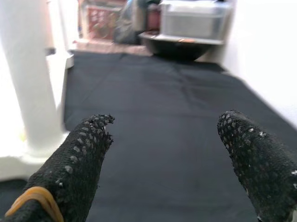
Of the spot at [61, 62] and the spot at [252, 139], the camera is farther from the spot at [61, 62].
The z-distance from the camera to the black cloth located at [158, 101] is 41.7 centimeters.
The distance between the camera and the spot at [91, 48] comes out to 107.3 centimeters.
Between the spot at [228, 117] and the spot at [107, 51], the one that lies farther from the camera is the spot at [107, 51].
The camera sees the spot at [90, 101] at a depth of 39.1 centimeters.
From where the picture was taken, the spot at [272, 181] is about 6.2 centimeters away.
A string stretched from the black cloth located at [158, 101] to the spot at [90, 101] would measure 14.4 centimeters.
